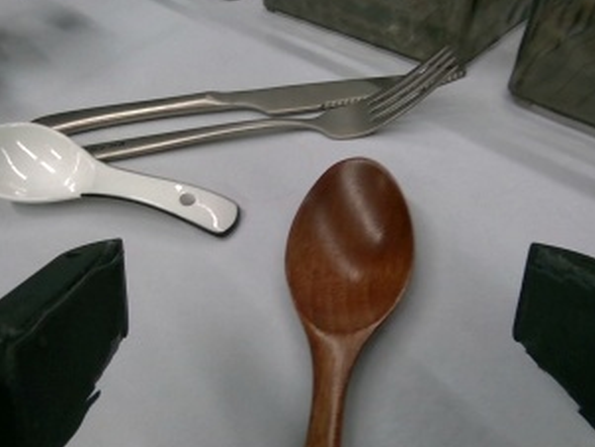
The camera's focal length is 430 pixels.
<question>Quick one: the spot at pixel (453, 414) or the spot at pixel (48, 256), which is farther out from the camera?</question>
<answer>That's the spot at pixel (48, 256).</answer>
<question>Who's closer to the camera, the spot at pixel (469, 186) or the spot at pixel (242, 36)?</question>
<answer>The spot at pixel (469, 186) is nearer.</answer>
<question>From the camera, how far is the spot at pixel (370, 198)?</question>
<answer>14.9cm.</answer>
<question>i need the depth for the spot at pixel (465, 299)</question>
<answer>About 13.6cm.</answer>
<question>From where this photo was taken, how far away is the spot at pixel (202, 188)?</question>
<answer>It's 17.1cm away.</answer>
